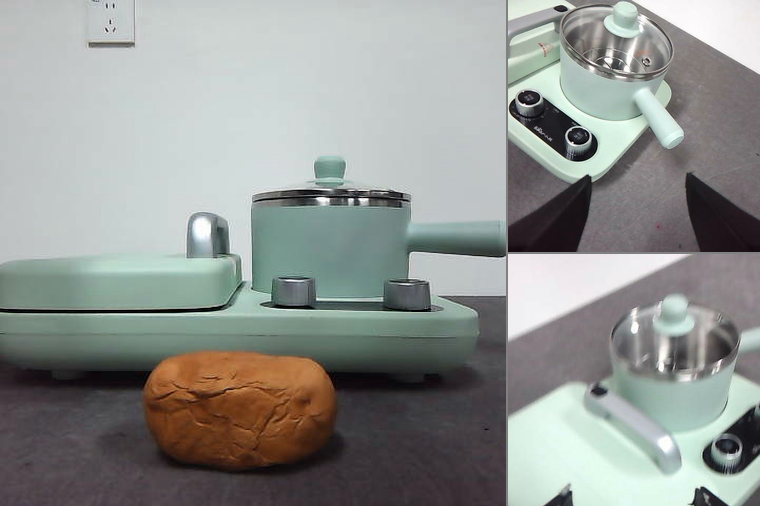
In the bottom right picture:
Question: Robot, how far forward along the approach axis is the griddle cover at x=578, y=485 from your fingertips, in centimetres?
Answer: approximately 18.3 centimetres

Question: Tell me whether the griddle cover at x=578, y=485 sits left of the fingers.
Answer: yes

